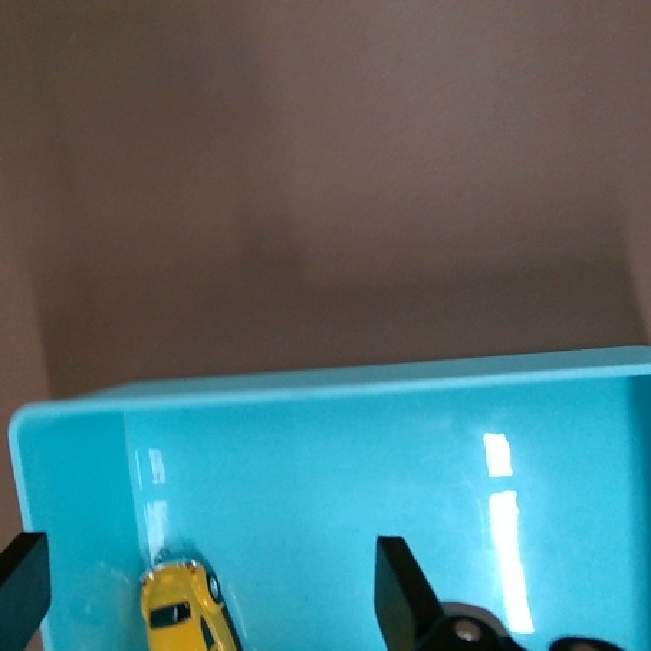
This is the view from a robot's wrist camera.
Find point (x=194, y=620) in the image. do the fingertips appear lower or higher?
Higher.

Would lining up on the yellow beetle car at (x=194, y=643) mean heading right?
Nope.

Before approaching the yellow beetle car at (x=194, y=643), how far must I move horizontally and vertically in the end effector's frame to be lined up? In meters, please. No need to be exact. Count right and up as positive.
-0.02, -0.13

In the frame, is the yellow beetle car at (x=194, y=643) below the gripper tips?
Yep.

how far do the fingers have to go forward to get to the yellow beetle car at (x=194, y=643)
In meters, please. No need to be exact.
0.14

